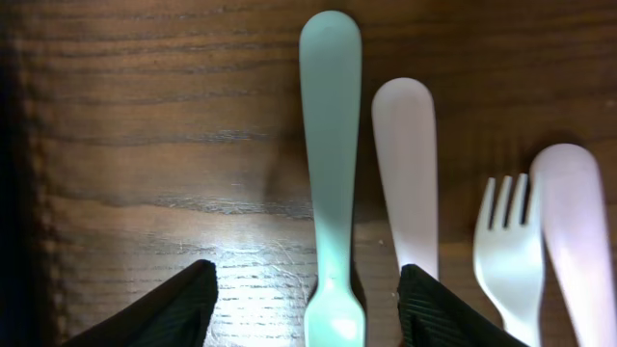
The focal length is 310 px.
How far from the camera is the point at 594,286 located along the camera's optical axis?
0.401 feet

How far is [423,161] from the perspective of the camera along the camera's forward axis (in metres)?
0.123

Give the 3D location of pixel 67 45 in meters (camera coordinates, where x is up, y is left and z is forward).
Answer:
(0.051, 0.097, 0.125)

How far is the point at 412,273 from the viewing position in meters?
0.087

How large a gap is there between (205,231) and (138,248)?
0.032 meters

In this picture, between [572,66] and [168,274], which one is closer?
[572,66]

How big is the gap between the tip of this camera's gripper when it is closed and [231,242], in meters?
0.050

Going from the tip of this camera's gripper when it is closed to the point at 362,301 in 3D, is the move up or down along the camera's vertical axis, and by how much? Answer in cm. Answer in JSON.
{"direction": "down", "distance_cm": 2.0}

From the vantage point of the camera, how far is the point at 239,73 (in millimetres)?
122

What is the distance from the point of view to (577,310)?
0.124 meters

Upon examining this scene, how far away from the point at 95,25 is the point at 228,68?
0.185ft

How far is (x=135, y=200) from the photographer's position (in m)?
0.133

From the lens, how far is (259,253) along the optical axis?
0.436ft

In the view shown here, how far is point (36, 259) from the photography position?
0.458 feet

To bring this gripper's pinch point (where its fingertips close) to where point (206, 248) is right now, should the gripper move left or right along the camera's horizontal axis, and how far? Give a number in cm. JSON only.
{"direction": "left", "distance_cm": 4.2}

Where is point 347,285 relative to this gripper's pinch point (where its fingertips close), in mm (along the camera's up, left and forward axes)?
(-13, -18, 37)

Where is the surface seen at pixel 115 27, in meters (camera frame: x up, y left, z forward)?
(0.057, 0.076, 0.123)

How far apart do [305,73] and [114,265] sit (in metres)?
0.118

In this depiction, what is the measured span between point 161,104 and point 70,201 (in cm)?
6.0

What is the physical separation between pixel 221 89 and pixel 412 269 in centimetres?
9.5

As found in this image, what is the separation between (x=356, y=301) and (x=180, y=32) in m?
0.131

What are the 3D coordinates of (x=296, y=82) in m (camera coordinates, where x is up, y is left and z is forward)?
(0.035, 0.004, 0.122)

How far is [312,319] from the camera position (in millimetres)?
135
